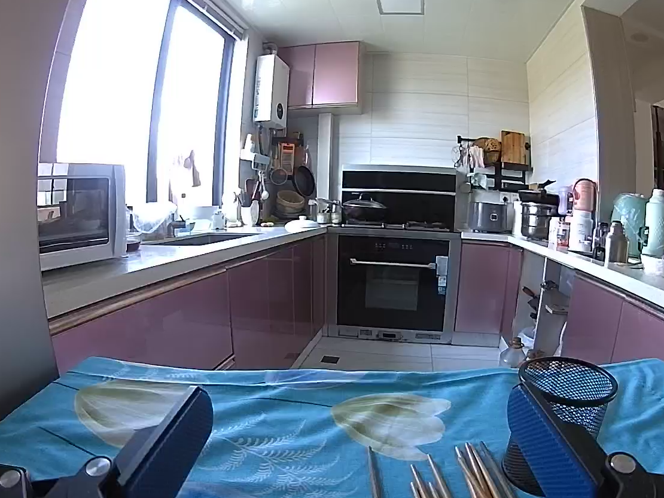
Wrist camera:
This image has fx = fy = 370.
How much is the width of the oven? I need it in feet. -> 3 feet
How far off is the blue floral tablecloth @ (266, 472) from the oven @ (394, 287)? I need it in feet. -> 8 feet
